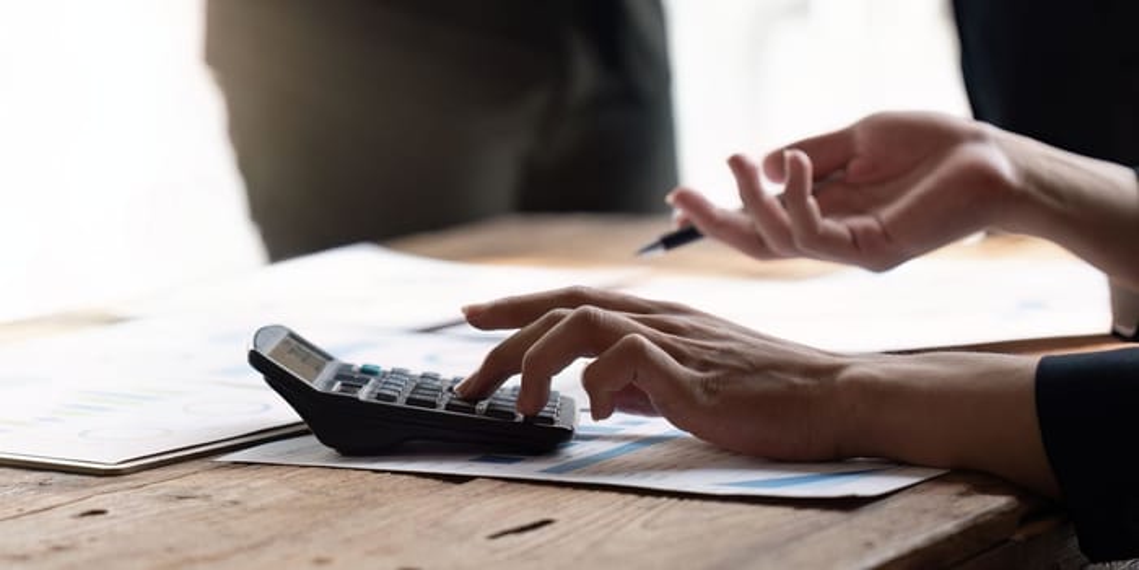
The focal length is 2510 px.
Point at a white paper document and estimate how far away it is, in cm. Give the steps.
Pixel: (620, 463)
Edge pixels: (220, 458), (938, 473)
Apparent size = sqrt((938 - 220)^2 + (473 - 458)^2) = 718 px
True size ≈ 30.4 cm
Depth = focal length * true size / apparent size = 2510 * 30.4 / 718 = 106.3 cm
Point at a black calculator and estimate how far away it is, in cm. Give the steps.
Pixel: (396, 403)
Edge pixels: (249, 360), (568, 438)
Apparent size = sqrt((568 - 249)^2 + (438 - 360)^2) = 328 px
True size ≈ 14.4 cm
Depth = focal length * true size / apparent size = 2510 * 14.4 / 328 = 110.2 cm
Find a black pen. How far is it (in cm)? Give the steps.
Pixel: (671, 241)
Edge pixels: (637, 254), (698, 230)
Apparent size = sqrt((698 - 637)^2 + (254 - 230)^2) = 66 px
True size ≈ 3.9 cm
Depth = focal length * true size / apparent size = 2510 * 3.9 / 66 = 148.3 cm
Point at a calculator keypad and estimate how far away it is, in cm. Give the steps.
Pixel: (433, 393)
Edge pixels: (334, 377), (557, 414)
Apparent size = sqrt((557 - 334)^2 + (414 - 377)^2) = 226 px
True size ≈ 10.1 cm
Depth = focal length * true size / apparent size = 2510 * 10.1 / 226 = 112.2 cm
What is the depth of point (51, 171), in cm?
179.3
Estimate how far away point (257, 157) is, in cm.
199.9
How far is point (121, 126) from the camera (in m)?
1.856
